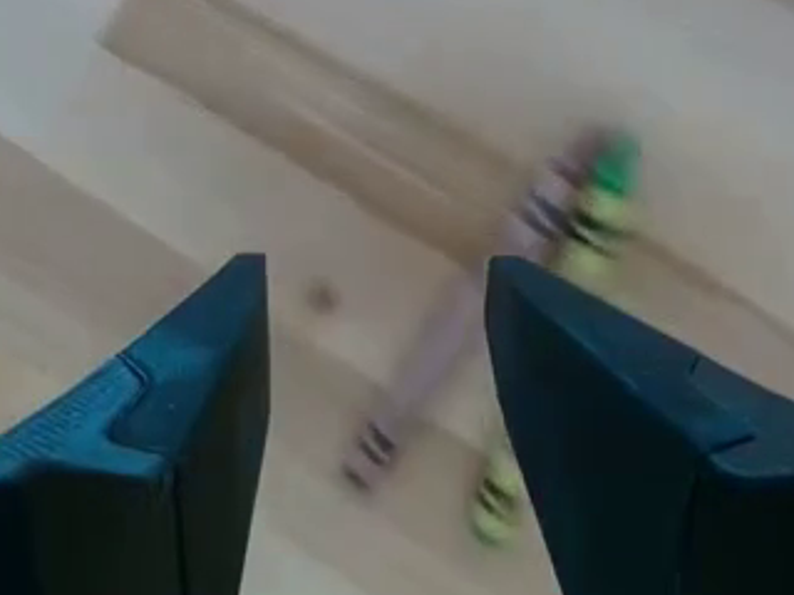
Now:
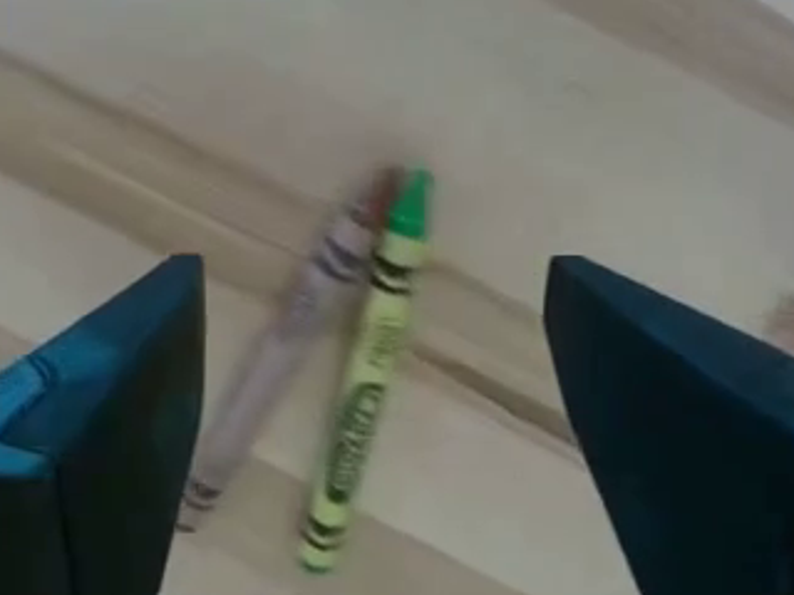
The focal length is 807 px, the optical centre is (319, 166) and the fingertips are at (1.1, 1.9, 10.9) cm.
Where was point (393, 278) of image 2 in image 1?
[595, 236]
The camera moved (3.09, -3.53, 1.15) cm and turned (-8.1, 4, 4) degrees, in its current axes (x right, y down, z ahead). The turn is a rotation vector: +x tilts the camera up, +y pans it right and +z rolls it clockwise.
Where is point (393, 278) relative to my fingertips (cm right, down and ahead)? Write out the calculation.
Same point in image 1: (595, 236)
Lens distortion: small
Corrected for the turn = (595, 236) rotated by (8.1, -4, -4) degrees = (533, 104)
Parallax in y = 104 − 278 = -174 px
Pixels from centre = 104 − 166 = -62 px
Depth = (focal length × move down − pixels from centre × move ahead) / parallax = (807 × (-3.53) − (-62) × 1.15) / (-174) = (-2848.71 − (-71.3)) / (-174) = -2777.41 / (-174) = 16.0 cm
Right of the camera = (x − centre x) × depth / focal length = (393 − 319) × 16.0 / 807 = 1.5 cm
Down from the camera = (y − centre y) × depth / focal length = (278 − 166) × 16.0 / 807 = 2.2 cm
From the fingertips = (right, down, depth) − fingertips = (1.5, 2.2, 16.0) − (1.1, 1.9, 10.9) = (0.4, 0.3, 5.1) cm
Between the fingers? no
